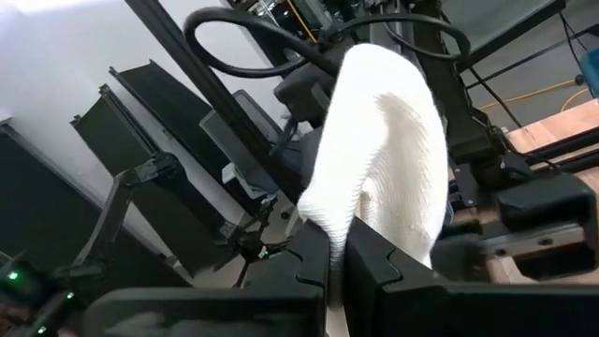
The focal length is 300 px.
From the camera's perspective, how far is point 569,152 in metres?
0.541

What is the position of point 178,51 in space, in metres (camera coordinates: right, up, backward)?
(-0.217, 0.203, -0.515)

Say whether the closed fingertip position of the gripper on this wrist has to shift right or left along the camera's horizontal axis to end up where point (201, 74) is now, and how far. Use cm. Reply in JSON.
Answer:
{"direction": "left", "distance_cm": 19.3}

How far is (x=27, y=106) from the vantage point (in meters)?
2.677

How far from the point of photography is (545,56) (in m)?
2.223

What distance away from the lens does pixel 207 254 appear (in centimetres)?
281.9

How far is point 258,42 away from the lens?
3.344 m

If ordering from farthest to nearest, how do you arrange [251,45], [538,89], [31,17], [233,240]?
[251,45] > [31,17] > [538,89] > [233,240]

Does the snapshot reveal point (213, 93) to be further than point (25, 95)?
No

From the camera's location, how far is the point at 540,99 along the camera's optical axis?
6.305 feet

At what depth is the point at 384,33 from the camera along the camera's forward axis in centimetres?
34.5

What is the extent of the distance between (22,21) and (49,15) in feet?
0.647

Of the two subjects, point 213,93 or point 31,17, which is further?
point 31,17

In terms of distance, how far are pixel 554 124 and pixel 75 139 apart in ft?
11.205

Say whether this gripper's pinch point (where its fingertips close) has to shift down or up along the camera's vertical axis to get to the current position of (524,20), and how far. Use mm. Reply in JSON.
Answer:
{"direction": "up", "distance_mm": 403}

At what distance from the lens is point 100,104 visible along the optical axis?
2510 millimetres

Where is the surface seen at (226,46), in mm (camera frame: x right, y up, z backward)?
(-821, 1294, -3176)

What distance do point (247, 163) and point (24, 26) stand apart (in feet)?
7.066

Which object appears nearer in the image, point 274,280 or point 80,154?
point 274,280

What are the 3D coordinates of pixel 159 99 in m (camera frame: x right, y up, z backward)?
(-1.224, 0.584, -2.533)

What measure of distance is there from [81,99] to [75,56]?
35.7cm

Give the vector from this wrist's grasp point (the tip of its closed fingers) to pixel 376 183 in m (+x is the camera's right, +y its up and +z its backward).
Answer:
(0.018, 0.013, -0.011)

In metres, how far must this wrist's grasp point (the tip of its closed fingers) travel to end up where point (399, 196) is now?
0.031

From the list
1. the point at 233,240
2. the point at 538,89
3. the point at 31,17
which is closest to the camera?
the point at 233,240

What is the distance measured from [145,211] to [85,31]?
5.316 ft

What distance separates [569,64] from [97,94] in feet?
12.005

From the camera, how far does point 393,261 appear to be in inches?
2.62
